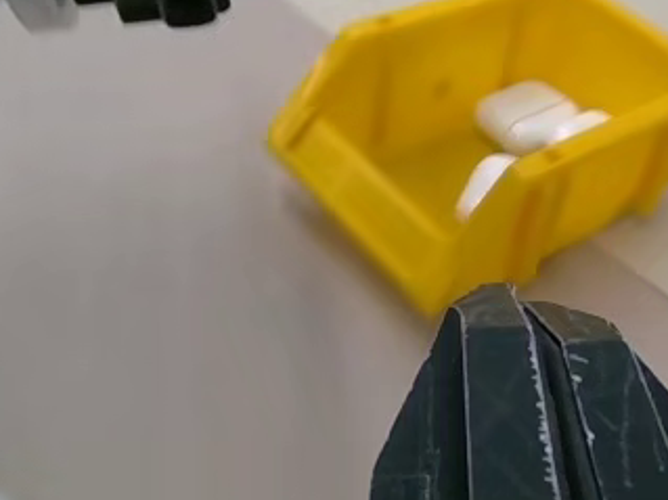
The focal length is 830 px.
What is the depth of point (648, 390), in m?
0.071
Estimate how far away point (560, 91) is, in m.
0.412
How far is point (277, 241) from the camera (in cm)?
34.7
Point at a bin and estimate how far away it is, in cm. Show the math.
Location: (377, 132)
Opposite edges: (401, 10), (604, 224)
Apparent size = sqrt((604 - 401)^2 + (224 - 10)^2) = 295 px
Actual size: about 13.0 cm
Depth = focal length * actual size / apparent size = 830 * 13.0 / 295 = 36.6 cm
